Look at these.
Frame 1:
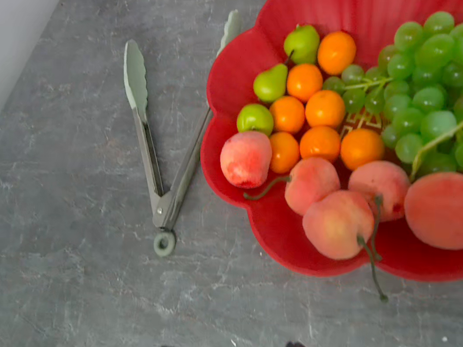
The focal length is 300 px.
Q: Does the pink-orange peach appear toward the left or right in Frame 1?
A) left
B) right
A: B
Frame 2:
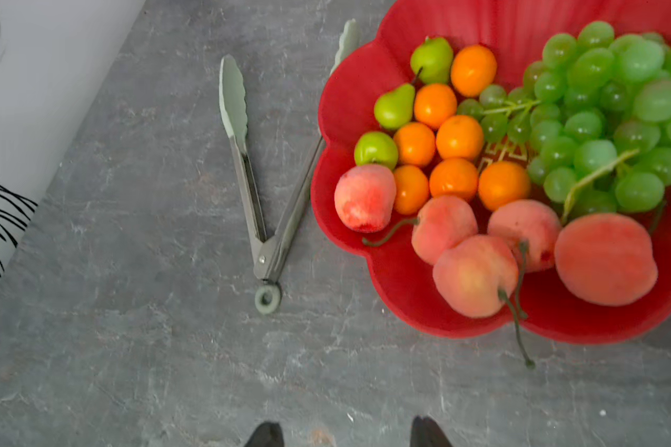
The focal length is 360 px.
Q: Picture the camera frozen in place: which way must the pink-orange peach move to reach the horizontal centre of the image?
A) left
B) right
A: A
